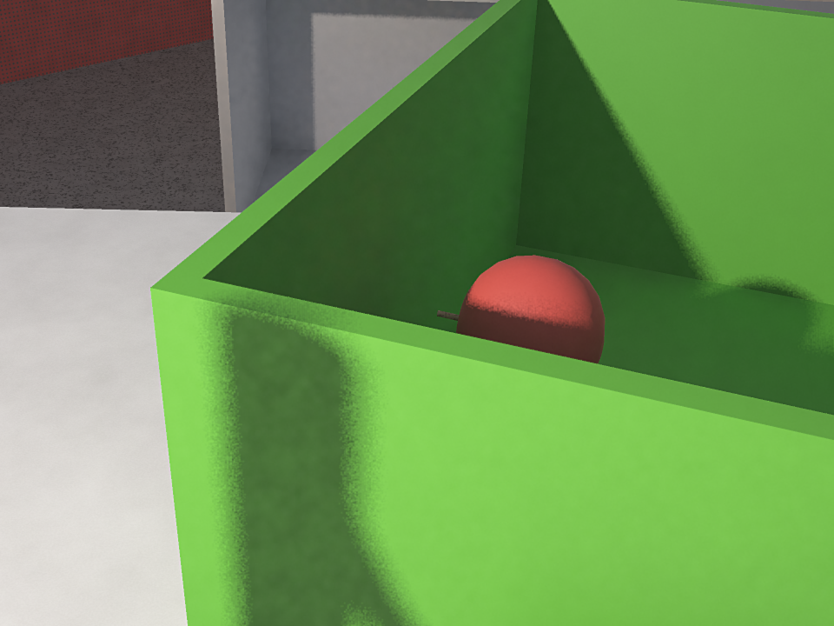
I'm checking: point x=565, y=609 further than 630 mm from the camera? Write 1 for yes and 0 for no.

0

I'm checking: point x=671, y=102 further than 1400 mm from the camera? Write 1 for yes and 0 for no.

0

I'm checking: point x=340, y=519 further than 200 mm from the camera? Write 1 for yes and 0 for no.

1

I'm checking: point x=398, y=435 further than 400 mm from the camera? Write 1 for yes and 0 for no.

0

